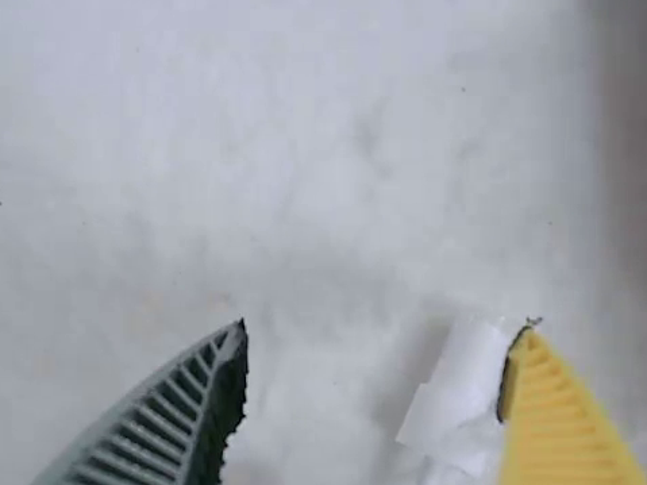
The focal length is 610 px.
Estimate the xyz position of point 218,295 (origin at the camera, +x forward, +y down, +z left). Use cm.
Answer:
(18.5, 1.6, 3.2)

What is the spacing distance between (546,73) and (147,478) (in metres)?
0.174

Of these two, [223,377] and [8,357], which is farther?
[8,357]

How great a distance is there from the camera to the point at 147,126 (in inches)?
7.90

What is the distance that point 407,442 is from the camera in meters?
0.170

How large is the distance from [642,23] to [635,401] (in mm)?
120

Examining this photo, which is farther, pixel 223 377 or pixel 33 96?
pixel 33 96

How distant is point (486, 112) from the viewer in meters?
0.198

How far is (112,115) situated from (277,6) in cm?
6.8

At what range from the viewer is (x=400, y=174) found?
0.634ft

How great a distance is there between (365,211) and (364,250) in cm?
1.3

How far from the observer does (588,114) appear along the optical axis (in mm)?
197

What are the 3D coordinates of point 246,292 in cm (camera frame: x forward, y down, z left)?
(18.5, 1.5, 2.4)

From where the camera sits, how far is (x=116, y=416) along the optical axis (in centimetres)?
9.2

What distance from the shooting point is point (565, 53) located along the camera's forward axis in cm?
20.2

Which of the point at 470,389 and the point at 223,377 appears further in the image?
the point at 470,389

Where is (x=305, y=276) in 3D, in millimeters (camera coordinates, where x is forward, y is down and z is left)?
(186, 10, 5)

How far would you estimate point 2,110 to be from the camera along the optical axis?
204 mm

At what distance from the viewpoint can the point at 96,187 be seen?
0.196 metres

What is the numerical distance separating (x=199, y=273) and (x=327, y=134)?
2.39 inches

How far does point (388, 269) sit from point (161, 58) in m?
0.105
